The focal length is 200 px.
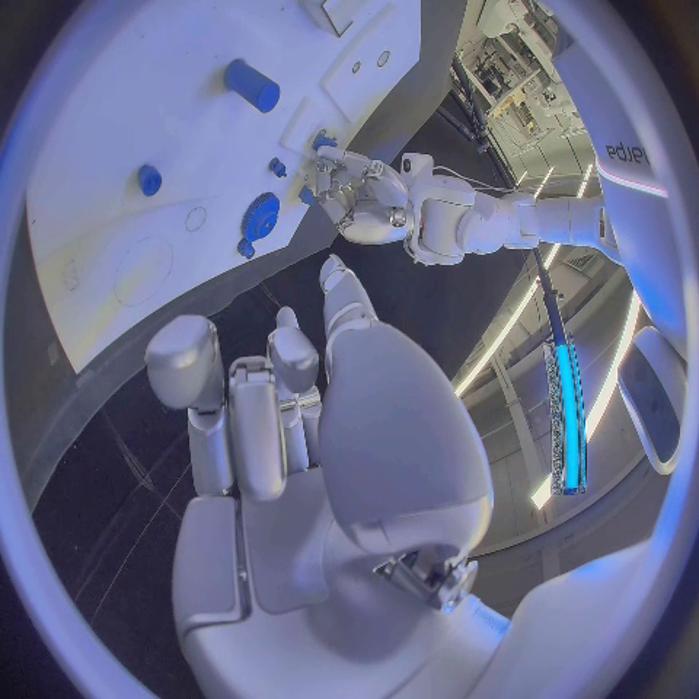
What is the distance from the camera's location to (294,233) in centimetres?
39.5

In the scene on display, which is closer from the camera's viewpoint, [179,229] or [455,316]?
[179,229]

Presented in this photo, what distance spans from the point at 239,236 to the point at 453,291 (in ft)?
3.925

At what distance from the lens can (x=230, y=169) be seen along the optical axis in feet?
0.438

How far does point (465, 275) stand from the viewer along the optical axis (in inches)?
41.65

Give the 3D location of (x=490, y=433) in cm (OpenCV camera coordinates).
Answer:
(198.3, 90.7, 211.8)

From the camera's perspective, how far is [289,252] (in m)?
0.447

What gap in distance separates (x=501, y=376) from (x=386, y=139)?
2.762 metres

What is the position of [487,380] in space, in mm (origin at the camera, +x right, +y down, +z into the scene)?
(2277, 399, 2597)

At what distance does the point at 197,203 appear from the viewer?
12.7 cm

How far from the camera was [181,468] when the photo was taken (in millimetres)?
484

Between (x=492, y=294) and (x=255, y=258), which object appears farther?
(x=492, y=294)

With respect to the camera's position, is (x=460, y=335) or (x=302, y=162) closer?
(x=302, y=162)

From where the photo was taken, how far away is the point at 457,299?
109.2cm

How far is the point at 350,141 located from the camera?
10.48 inches

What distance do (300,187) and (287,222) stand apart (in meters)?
0.068

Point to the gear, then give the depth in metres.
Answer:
(259, 219), 0.215 metres

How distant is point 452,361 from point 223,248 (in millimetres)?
1333
